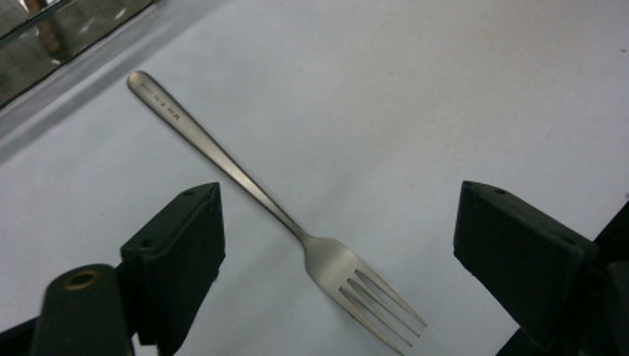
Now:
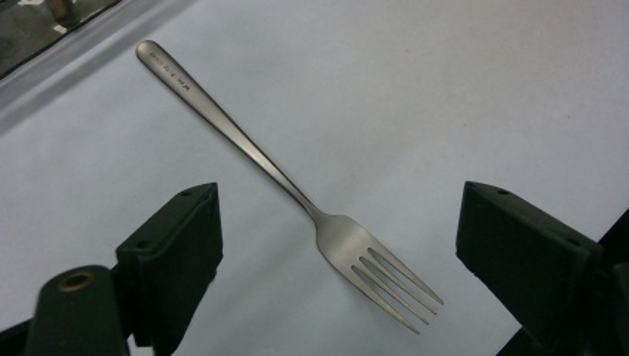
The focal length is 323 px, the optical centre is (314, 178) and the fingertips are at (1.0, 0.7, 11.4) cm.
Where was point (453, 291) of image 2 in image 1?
[437, 310]
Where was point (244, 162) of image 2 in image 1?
[234, 188]
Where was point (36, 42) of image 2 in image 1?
[30, 76]
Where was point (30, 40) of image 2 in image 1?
[24, 74]
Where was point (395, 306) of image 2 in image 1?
[380, 328]
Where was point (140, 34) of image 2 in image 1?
[131, 64]
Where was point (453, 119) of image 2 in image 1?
[436, 141]
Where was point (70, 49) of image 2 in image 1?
[63, 81]
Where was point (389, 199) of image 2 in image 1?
[375, 221]
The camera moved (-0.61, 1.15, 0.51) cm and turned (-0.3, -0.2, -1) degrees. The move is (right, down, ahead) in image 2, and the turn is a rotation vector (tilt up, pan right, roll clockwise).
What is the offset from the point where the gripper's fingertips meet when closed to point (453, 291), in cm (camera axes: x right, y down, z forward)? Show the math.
In image 1: (437, 310)
Lens distortion: small
With the camera's turn undone = (437, 310) rotated by (0.3, 0.2, 1) degrees = (436, 310)
Disparity in y = 310 - 291 = 19 px
Pixels from centre = 310 - 178 = 132 px
Depth = (focal length · move down - pixels from centre · move ahead) / disparity = (323 · 1.15 - 132 · 0.51) / 19 = (371.45 - 67.32) / 19 = 304.13 / 19 = 16.0 cm
Right of the camera = (x - centre x) · depth / focal length = (453 - 314) · 16.0 / 323 = 6.9 cm
Down from the camera = (y - centre y) · depth / focal length = (291 - 178) · 16.0 / 323 = 5.6 cm
Offset = (right, down, depth) - fingertips = (6.9, 5.6, 16.0) - (1.0, 0.7, 11.4) = (5.9, 4.9, 4.6) cm
Would closing now pinch that exact spot? no
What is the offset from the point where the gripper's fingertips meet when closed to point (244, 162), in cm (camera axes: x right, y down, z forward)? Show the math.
In image 1: (234, 188)
Lens distortion: small
With the camera's turn undone = (234, 188) rotated by (0.3, 0.2, 1) degrees = (235, 185)
Disparity in y = 185 - 162 = 23 px
Pixels from centre = 185 - 178 = 7 px
Depth = (focal length · move down - pixels from centre · move ahead) / disparity = (323 · 1.15 - 7 · 0.51) / 23 = (371.45 - 3.57) / 23 = 367.88 / 23 = 16.0 cm
Right of the camera = (x - centre x) · depth / focal length = (244 - 314) · 16.0 / 323 = -3.5 cm
Down from the camera = (y - centre y) · depth / focal length = (162 - 178) · 16.0 / 323 = -0.8 cm
Offset = (right, down, depth) - fingertips = (-3.5, -0.8, 16.0) - (1.0, 0.7, 11.4) = (-4.5, -1.5, 4.6) cm
Would closing now pinch that exact spot? no
